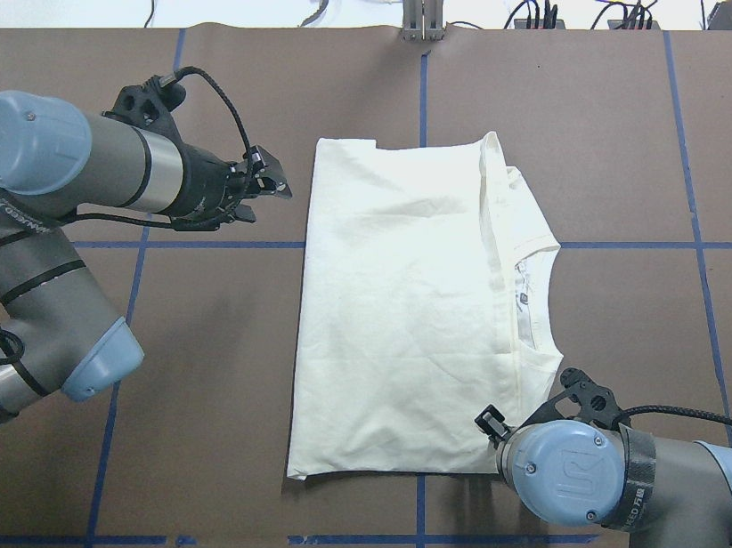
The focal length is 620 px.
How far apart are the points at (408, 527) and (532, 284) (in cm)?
36.6
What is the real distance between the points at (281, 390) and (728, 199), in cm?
70.6
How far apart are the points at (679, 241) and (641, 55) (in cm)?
34.6
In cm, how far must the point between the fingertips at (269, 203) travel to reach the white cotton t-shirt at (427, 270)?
23.2
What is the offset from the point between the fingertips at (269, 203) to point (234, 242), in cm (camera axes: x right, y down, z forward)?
-8.4, 3.3, 12.5
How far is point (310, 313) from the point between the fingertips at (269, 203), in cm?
15.8
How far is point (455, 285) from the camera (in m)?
0.867
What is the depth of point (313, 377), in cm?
80.4
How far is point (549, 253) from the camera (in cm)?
89.2
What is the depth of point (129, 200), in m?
0.553
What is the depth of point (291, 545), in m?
0.756
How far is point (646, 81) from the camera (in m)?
1.013
